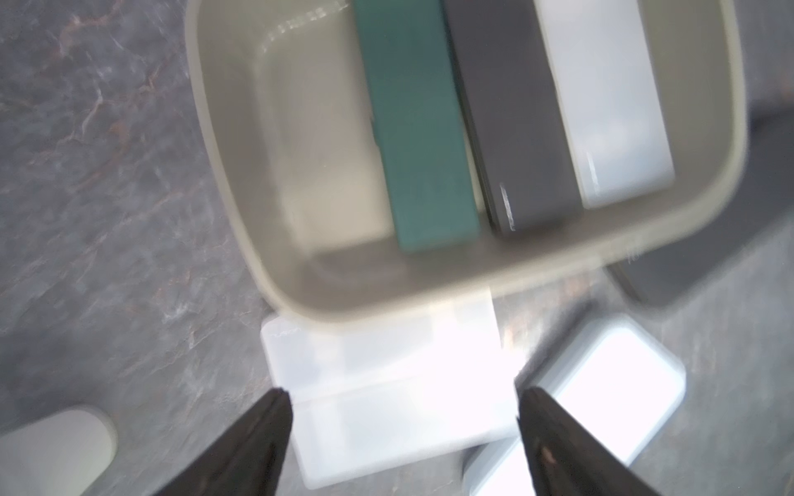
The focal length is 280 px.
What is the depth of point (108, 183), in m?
0.255
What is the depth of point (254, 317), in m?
0.261
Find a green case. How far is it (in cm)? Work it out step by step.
Pixel: (417, 122)
Opposite edges: (373, 127), (460, 112)
Span in the image = √((460 - 373)² + (127 - 112)²) = 88 px
Actual span ≈ 6.9 cm
Depth = focal length · actual span / span in the image = 280 · 6.9 / 88 = 22.0 cm
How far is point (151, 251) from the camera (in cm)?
25.8
